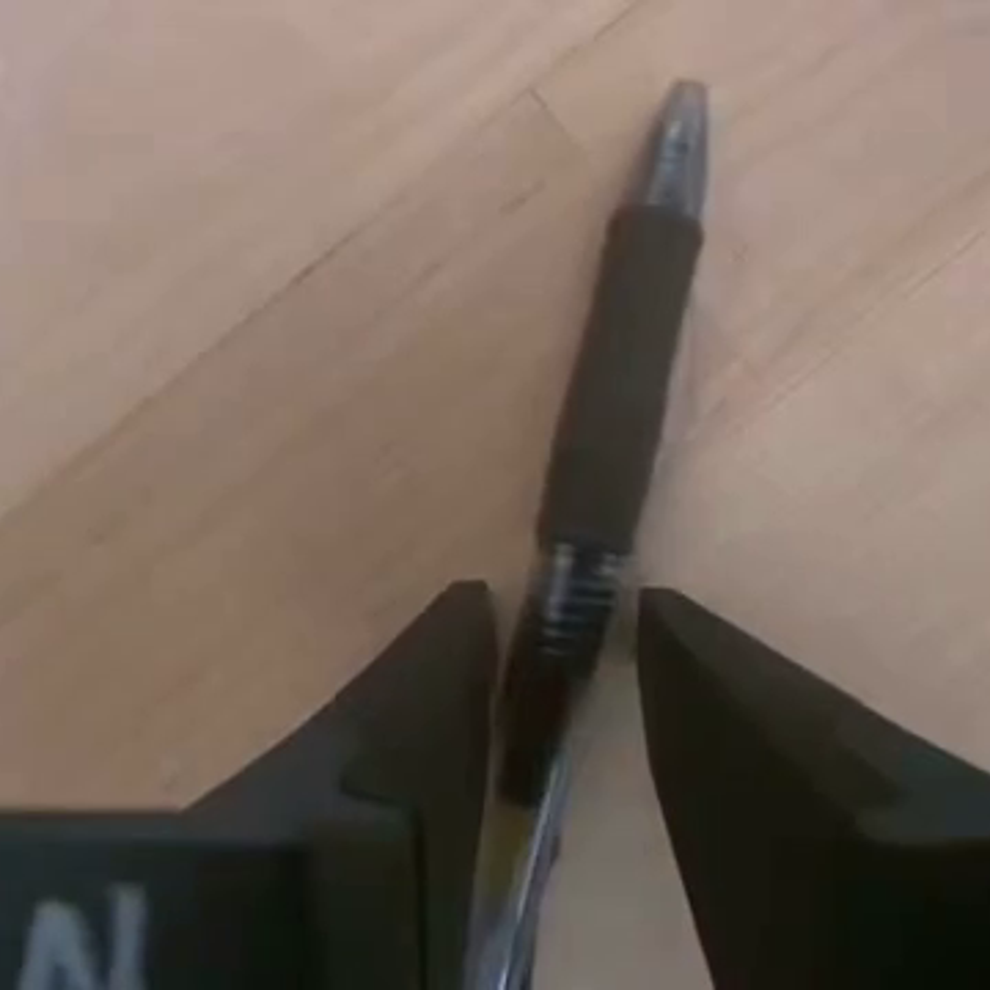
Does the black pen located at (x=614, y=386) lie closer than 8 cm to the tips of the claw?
yes
